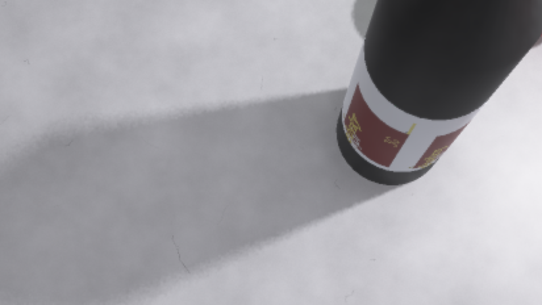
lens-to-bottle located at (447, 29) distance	364 mm
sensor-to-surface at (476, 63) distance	374 mm
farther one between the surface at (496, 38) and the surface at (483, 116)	The surface at (483, 116)
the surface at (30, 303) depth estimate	565 mm
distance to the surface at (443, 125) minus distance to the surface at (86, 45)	-166 mm
